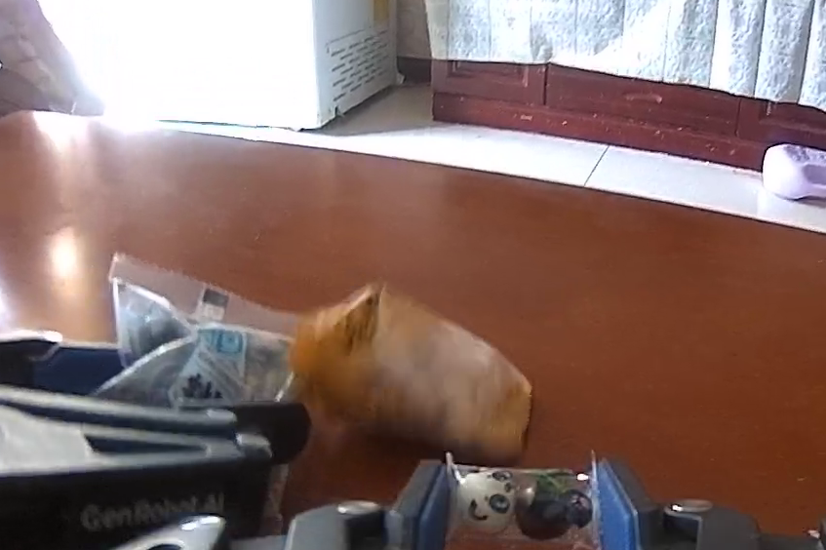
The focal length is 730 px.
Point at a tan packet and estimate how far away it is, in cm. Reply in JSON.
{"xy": [373, 358], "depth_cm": 22.5}
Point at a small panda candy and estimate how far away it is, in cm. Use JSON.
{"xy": [492, 517], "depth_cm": 13.5}
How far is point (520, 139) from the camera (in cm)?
193.0
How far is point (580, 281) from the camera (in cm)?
35.1
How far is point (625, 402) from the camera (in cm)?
27.4
